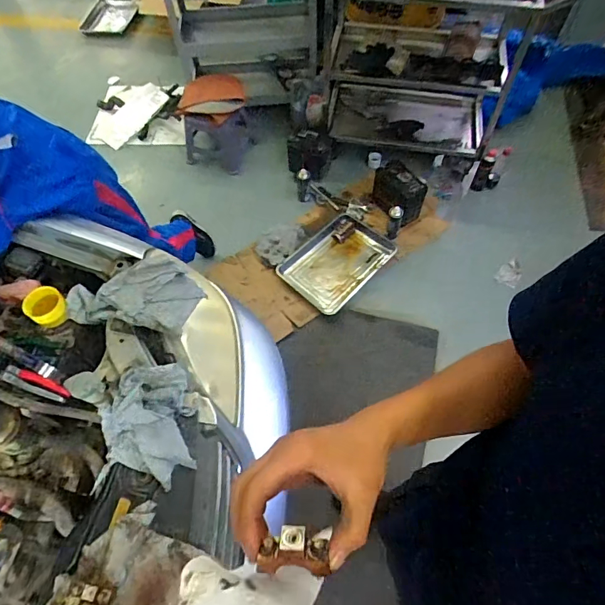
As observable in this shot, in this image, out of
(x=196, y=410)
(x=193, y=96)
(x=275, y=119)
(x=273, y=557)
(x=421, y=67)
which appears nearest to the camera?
(x=273, y=557)

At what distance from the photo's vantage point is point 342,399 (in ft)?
5.911

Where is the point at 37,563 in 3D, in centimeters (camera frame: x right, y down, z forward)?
(-58.6, 57.6, 96.8)

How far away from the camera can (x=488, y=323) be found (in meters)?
1.855

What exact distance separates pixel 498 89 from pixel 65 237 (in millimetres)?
1577

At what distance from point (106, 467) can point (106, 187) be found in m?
0.721

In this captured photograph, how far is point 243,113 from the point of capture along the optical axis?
2126 millimetres

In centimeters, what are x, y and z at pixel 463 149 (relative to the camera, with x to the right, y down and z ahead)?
(69.5, -66.3, 189.8)

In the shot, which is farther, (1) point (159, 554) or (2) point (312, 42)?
(2) point (312, 42)

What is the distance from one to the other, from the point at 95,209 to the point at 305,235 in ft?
3.192

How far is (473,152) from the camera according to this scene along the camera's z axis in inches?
74.41

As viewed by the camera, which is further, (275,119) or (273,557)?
(275,119)

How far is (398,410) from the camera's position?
1.452 feet

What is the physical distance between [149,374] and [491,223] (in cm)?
168.7

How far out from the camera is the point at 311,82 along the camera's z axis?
6.557 feet

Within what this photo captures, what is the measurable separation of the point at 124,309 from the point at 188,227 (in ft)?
3.034

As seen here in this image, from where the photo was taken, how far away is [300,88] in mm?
2043

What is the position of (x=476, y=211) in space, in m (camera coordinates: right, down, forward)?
(0.776, -0.405, 1.950)

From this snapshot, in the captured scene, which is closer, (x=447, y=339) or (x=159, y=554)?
(x=159, y=554)

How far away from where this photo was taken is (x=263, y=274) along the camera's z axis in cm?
188.6

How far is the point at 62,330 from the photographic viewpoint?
865 millimetres

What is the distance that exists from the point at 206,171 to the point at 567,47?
5.817ft

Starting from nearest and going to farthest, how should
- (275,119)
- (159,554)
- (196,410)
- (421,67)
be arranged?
(159,554), (196,410), (421,67), (275,119)
